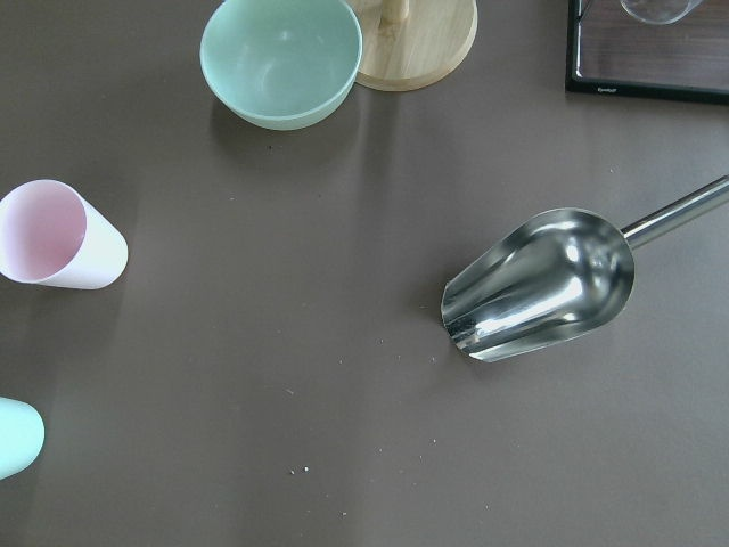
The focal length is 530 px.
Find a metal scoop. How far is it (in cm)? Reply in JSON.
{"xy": [553, 282], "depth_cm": 40.9}
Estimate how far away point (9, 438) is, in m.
0.376
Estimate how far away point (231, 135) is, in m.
0.480
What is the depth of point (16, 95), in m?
0.498
